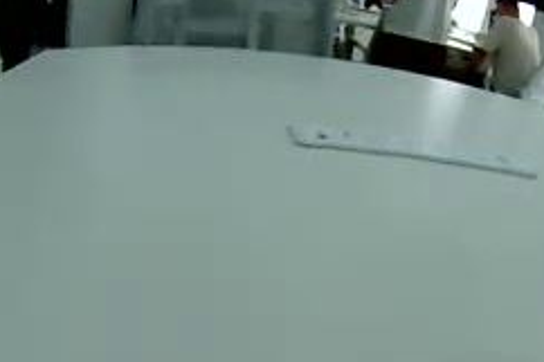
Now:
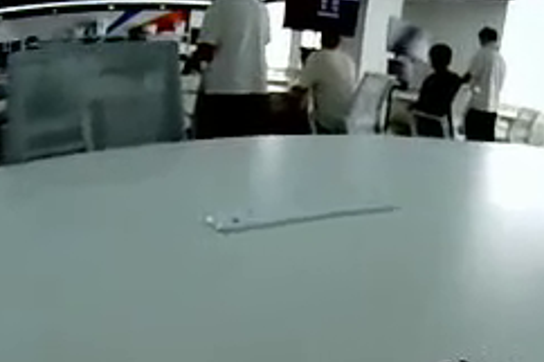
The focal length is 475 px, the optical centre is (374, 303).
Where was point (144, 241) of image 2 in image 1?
[198, 135]
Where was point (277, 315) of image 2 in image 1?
[285, 256]
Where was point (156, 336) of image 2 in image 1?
[121, 240]
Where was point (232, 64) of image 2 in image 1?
[416, 8]
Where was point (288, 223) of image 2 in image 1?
[381, 156]
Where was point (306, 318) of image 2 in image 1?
[323, 271]
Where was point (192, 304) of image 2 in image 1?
[191, 214]
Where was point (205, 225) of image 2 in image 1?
[279, 134]
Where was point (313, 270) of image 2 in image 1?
[375, 215]
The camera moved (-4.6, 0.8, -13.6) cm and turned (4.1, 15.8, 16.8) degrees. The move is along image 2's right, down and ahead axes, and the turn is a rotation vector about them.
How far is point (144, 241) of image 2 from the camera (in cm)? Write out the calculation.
Same point in image 1: (198, 135)
Lens distortion: too large to triangulate
Depth ~ 48.1 cm
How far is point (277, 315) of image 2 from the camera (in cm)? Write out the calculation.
Same point in image 1: (285, 256)
Lens distortion: small
With the camera's turn undone = (285, 256) rotated by (-4.1, -15.8, -16.8) degrees = (134, 338)
Disparity in x = 134 - 277 = -143 px
Pixels from centre = 134 - 374 = -240 px
Depth = (focal length * move right - pixels from centre * move ahead) / disparity = (475 * (-4.6) - (-240) * (-13.6)) / (-143) = (-2185 - 3264) / (-143) = -5449 / (-143) = 38.1 cm
